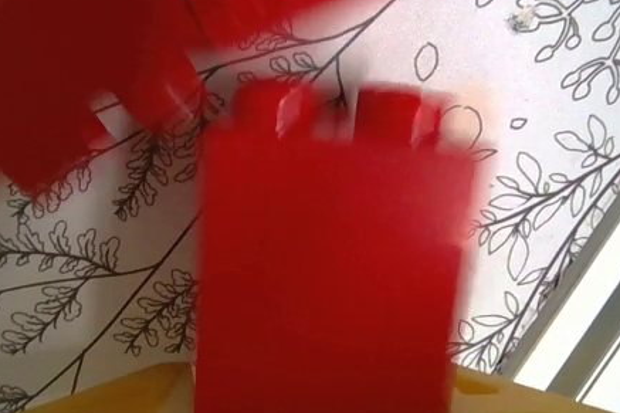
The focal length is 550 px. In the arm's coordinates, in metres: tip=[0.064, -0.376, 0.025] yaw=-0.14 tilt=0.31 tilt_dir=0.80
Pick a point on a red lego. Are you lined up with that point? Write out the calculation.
Red lego: at (329, 270)
Spot straight below the gripper: (302, 386)
Gap right in the image: about 0.000 m
Gap up in the image: about 0.026 m
Image right, in the arm's axes = (cos(yaw), sin(yaw)) = (cos(-0.14), sin(-0.14)) = (0.990, -0.140)
Image up, in the arm's axes = (-sin(yaw), cos(yaw)) = (0.140, 0.990)
Move = gap right * image right + gap up * image up = 0.000 * (0.990, -0.140) + 0.026 * (0.140, 0.990) = (0.004, 0.026) m
Target = tip + move = (0.064, -0.376) + (0.004, 0.026) = (0.068, -0.350) m
Length of the move = sqrt(0.004^2 + 0.026^2) = 0.026 m
Lined up (within 0.02 m)? 0.026 >= 0.02, so no
